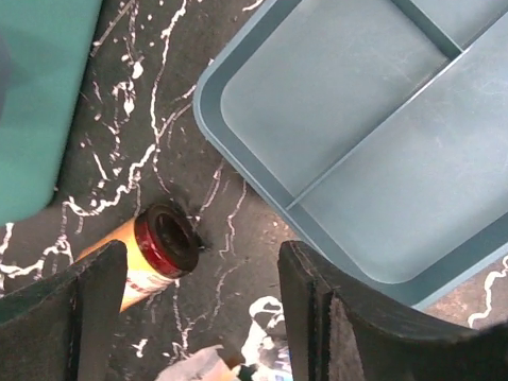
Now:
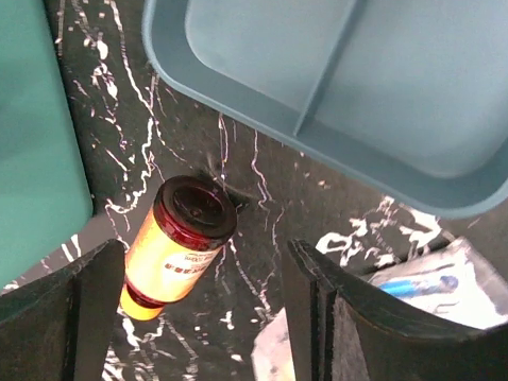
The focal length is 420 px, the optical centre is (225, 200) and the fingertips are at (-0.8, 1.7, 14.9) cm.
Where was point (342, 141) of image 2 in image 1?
[315, 229]
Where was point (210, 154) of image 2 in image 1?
[195, 195]
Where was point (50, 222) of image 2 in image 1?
[16, 198]
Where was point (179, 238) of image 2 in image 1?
[150, 257]
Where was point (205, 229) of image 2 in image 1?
[173, 258]
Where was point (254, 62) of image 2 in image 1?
[269, 141]
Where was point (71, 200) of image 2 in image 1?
[40, 184]
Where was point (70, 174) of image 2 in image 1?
[51, 161]
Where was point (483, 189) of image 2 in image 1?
[406, 297]
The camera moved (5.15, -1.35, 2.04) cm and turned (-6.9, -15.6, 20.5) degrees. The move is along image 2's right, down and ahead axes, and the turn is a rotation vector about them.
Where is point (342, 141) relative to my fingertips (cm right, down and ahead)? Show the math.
Same point in image 1: (315, 229)
Lens distortion: small
Corrected for the turn = (315, 229) rotated by (6.9, 15.6, -20.5) degrees = (439, 121)
Disparity in x = 439 - 342 = 97 px
Pixels from centre = 439 - 225 = 214 px
Depth = (focal length × move right - pixels from centre × move ahead) / disparity = (420 × 5.15 - 214 × 2.04) / 97 = (2163 - 436.56) / 97 = 1726.44 / 97 = 17.8 cm
Right of the camera = (x - centre x) × depth / focal length = (342 - 225) × 17.8 / 420 = 5.0 cm
Down from the camera = (y - centre y) × depth / focal length = (141 - 200) × 17.8 / 420 = -2.5 cm
Offset = (right, down, depth) - fingertips = (5.0, -2.5, 17.8) - (-0.8, 1.7, 14.9) = (5.8, -4.2, 2.9) cm
Would the fingertips close on that exact spot? no
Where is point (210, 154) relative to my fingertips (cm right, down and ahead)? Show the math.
Same point in image 1: (195, 195)
Lens distortion: small
Corrected for the turn = (195, 195) rotated by (6.9, 15.6, -20.5) degrees = (299, 135)
Disparity in x = 299 - 210 = 89 px
Pixels from centre = 299 - 225 = 74 px
Depth = (focal length × move right - pixels from centre × move ahead) / disparity = (420 × 5.15 - 74 × 2.04) / 89 = (2163 - 150.96) / 89 = 2012.04 / 89 = 22.6 cm
Right of the camera = (x - centre x) × depth / focal length = (210 - 225) × 22.6 / 420 = -0.8 cm
Down from the camera = (y - centre y) × depth / focal length = (154 - 200) × 22.6 / 420 = -2.5 cm
Offset = (right, down, depth) - fingertips = (-0.8, -2.5, 22.6) - (-0.8, 1.7, 14.9) = (0.0, -4.2, 7.7) cm
Would the fingertips close on that exact spot? no
